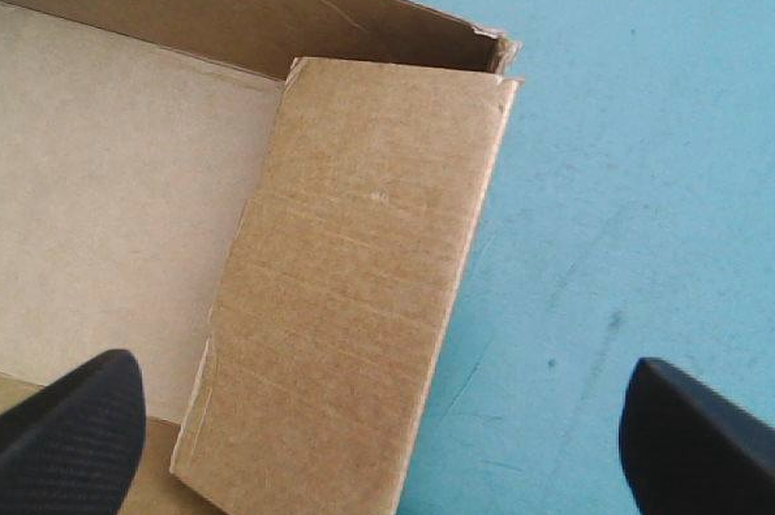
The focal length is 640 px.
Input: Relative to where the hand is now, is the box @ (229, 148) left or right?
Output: Aligning the TCP with the box requires a shift to the left.
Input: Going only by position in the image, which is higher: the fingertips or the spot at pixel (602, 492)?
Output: The fingertips are higher in the image.
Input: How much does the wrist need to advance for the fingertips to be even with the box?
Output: Projected onto the approach axis, the distance from the fingertips to the box comes to 21.1 cm.
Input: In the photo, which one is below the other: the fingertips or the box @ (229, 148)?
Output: The fingertips appear below the box @ (229, 148) in the photo.
